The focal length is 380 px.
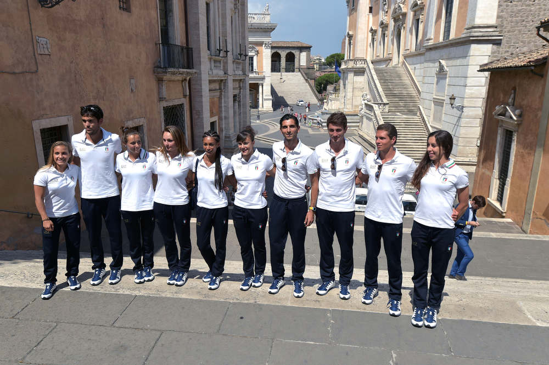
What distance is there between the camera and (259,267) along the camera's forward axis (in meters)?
4.78

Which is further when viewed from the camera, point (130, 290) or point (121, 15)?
point (121, 15)

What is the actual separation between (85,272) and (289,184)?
2.99m

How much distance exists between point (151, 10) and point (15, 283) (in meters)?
9.78

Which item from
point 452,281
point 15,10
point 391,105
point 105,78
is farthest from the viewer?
point 391,105

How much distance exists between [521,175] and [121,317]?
11947 mm

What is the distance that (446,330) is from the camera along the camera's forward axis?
12.6ft

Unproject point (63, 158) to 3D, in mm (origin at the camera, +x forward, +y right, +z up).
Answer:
(4328, -2419, 274)

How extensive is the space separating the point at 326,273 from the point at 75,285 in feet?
9.94

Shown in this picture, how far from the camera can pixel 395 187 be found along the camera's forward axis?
4.07m

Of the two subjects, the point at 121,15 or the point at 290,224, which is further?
the point at 121,15

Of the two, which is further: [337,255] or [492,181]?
[492,181]

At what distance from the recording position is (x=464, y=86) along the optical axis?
1972cm

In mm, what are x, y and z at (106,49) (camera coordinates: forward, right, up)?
(9398, -4185, 3322)

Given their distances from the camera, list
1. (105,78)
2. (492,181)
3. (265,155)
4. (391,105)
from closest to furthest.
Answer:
(265,155), (105,78), (492,181), (391,105)

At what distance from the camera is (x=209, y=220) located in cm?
457

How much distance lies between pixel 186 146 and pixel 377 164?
2.30 meters

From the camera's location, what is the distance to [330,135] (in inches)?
165

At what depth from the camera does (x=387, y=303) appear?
4293 millimetres

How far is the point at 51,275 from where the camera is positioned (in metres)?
4.41

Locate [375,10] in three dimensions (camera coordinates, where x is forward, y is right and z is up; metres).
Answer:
(42.22, 11.35, 19.29)

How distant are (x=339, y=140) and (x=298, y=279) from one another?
176 centimetres

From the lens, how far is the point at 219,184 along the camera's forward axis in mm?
4488
